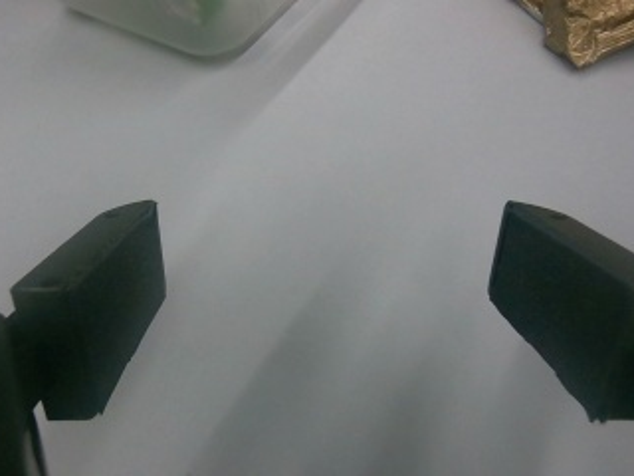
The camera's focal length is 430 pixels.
Q1. Camera-to-surface at (533, 415) range? No need to be exact.
A1. roughly 117 mm

Q2. In this image, is the surface at (288, 356) over 300 mm away from the camera? Yes or no?
A2. no

Q3. Say whether the surface at (36, 139) is located less than 400 mm from the camera that shot this. Yes or no?
A3. yes

Q4. Which is closer to where the photo was taken from, the surface at (139, 70) or the surface at (506, 407)?
A4. the surface at (506, 407)

Q5. Compute the depth of the surface at (476, 290) in camera coordinates. No need to be exact.
A5. roughly 137 mm

Q6. Guess how far the surface at (415, 88) is from the lens. No need to be exact.
A6. roughly 186 mm

